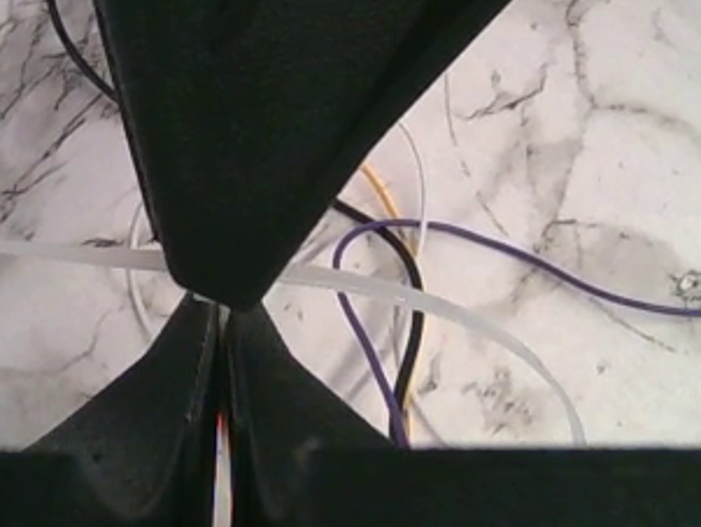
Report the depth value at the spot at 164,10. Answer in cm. 10 centimetres
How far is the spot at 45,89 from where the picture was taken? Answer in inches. 10 inches
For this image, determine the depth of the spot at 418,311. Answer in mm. 235 millimetres
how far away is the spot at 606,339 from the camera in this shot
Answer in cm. 24 centimetres
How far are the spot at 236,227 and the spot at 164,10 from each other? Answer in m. 0.03 metres
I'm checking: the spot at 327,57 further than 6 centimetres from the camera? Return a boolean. true
